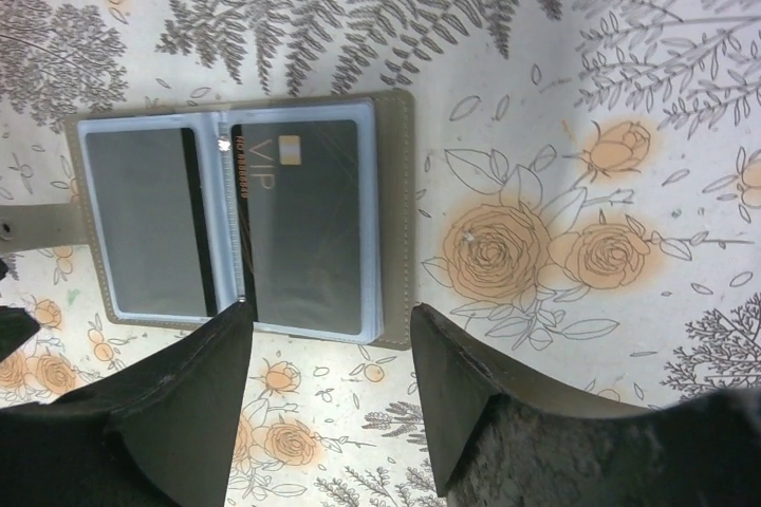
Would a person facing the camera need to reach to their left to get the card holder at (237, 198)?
No
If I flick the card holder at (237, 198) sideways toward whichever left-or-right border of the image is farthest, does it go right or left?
Right
